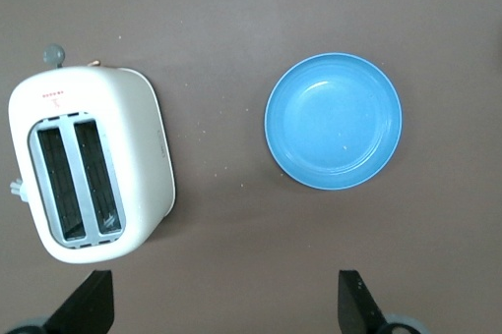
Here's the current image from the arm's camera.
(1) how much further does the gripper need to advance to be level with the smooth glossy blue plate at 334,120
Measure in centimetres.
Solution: Measured along the approach axis, the fingertips are short of the smooth glossy blue plate at 334,120 by 40.7 centimetres.
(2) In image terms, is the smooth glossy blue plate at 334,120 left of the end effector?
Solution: No.
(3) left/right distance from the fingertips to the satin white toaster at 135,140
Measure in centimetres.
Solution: The off-center distance of the satin white toaster at 135,140 from the gripper centerline is 12.2 centimetres to the left.
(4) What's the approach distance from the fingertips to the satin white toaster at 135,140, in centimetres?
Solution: Looking down the gripper's axis, the fingertips are behind the satin white toaster at 135,140 by 27.2 centimetres.
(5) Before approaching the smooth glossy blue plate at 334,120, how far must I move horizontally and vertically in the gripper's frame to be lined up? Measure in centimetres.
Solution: The alignment correction needed for the smooth glossy blue plate at 334,120 in the end effector's frame is 13.2 centimetres to the right and 4.7 centimetres up.
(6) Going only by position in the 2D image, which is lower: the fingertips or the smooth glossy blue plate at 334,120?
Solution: The fingertips are lower in the 2D image.
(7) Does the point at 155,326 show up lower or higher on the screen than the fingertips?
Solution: The point at 155,326 is lower in the picture.
